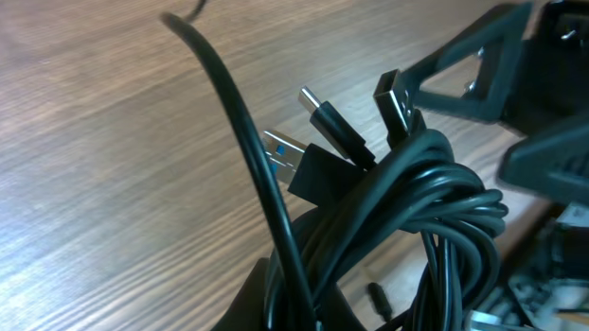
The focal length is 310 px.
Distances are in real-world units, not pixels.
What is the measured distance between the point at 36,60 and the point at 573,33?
0.346 meters

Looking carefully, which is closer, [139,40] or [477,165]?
[139,40]

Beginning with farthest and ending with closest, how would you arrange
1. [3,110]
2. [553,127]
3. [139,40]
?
[139,40]
[3,110]
[553,127]

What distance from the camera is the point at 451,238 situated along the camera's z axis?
0.343 feet

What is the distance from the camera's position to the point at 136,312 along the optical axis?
23.0cm

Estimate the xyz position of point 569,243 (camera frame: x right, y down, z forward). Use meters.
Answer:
(0.310, 0.088, 0.345)

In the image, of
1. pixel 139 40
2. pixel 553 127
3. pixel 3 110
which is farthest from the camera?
pixel 139 40

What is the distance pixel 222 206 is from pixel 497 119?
21.1 centimetres

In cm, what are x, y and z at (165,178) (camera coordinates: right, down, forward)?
(-10.6, 1.1, 25.0)

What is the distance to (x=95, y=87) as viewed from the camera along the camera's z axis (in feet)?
0.792

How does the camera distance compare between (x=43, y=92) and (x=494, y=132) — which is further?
(x=494, y=132)

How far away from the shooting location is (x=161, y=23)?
26.6 cm

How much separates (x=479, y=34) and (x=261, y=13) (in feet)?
0.692

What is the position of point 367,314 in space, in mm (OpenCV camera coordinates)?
(71, 145, 298)

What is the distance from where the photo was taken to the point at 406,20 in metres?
0.368

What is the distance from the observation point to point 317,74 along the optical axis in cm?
31.4

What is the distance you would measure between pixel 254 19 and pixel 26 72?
0.192m

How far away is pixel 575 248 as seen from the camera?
1.112 feet

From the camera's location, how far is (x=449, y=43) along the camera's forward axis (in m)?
0.158

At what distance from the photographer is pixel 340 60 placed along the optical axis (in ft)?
1.072

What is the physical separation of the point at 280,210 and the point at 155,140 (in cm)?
22.2

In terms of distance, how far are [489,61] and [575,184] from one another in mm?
95

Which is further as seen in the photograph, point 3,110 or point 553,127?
point 3,110
